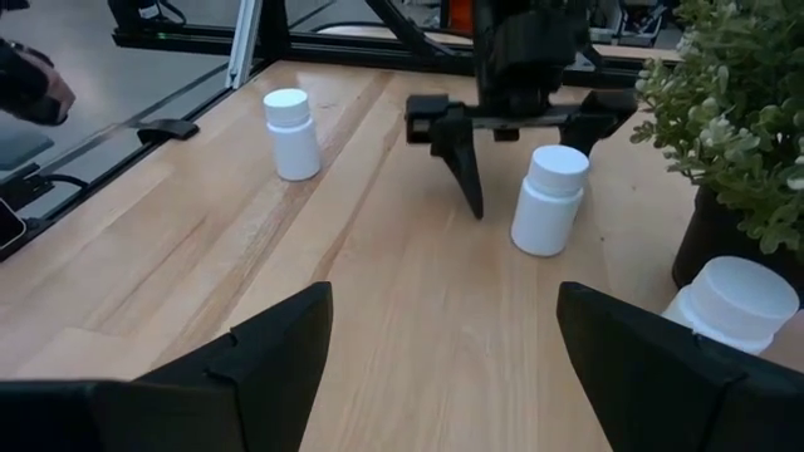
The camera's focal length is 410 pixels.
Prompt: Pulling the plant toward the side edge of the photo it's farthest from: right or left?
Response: left

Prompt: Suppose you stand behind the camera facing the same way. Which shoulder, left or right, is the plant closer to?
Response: right

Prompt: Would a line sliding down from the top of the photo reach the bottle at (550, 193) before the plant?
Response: no

